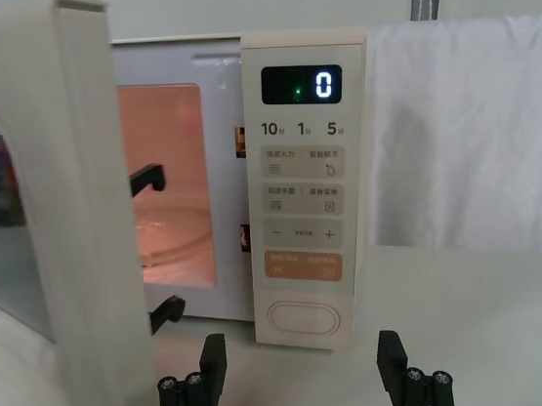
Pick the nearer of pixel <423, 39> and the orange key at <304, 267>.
orange key at <304, 267>

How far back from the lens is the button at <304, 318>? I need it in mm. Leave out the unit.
303

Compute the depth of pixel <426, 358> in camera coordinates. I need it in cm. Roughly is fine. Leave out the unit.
31

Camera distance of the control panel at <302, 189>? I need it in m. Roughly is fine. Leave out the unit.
0.27

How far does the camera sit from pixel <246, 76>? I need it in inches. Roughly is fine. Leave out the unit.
10

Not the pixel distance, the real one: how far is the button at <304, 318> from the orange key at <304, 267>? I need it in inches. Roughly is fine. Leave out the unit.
2

